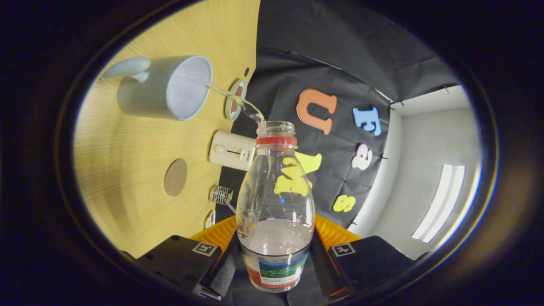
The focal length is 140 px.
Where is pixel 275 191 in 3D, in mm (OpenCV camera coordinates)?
(0, 24, 88)

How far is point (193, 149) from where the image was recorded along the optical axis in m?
0.33

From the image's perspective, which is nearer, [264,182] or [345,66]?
[264,182]

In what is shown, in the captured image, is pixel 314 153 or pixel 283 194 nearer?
pixel 283 194

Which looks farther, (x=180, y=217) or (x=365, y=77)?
(x=365, y=77)

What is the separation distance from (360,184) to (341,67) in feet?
3.86

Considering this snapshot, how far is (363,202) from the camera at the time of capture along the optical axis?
4.043ft

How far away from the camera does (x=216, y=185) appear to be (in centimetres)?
65.4

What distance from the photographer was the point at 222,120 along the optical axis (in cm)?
52.6

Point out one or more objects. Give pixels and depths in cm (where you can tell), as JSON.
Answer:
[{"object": "round brown coaster", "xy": [176, 177], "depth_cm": 25.7}, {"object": "pale grey cup", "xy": [165, 88]}, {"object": "wooden table", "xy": [123, 170]}, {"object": "clear bottle", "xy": [275, 204]}]

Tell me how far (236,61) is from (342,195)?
130.8 centimetres

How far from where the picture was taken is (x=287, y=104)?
31.78 inches

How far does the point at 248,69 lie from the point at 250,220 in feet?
2.59

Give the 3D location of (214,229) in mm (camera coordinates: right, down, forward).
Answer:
(-52, 69, 95)

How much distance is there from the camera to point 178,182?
269 millimetres

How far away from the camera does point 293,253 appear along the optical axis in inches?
3.10

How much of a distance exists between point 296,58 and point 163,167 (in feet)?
3.39

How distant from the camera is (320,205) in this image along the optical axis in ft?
3.52
